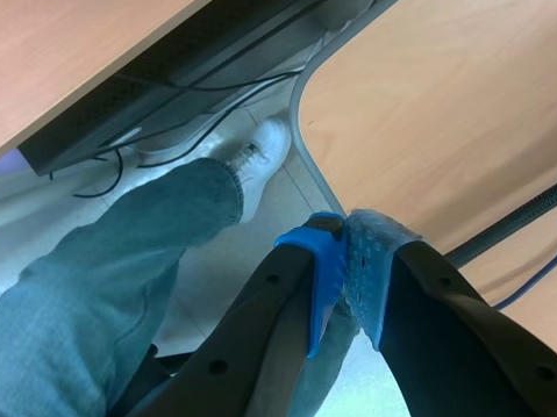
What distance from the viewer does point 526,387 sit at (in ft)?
0.198

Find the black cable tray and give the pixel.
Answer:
(197, 52)

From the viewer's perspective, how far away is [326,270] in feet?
0.369

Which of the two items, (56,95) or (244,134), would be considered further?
(244,134)

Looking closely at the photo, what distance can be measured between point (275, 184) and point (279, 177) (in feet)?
0.070

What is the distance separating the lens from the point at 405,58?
320 mm

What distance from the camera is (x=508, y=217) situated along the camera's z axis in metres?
0.323

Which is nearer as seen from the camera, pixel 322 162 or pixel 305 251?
pixel 305 251

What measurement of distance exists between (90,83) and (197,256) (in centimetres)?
85.4

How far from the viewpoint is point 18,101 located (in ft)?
1.271

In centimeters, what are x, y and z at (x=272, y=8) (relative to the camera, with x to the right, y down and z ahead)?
(-0.6, -20.2, 46.3)

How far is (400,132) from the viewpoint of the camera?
1.093 ft

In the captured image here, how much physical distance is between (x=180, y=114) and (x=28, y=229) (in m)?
0.614

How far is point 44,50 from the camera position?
0.372 meters

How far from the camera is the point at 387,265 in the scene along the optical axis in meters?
0.104

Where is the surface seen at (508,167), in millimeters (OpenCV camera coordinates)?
(170, -30, 328)

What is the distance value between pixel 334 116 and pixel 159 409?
29.9 cm

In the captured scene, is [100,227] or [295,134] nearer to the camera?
[295,134]
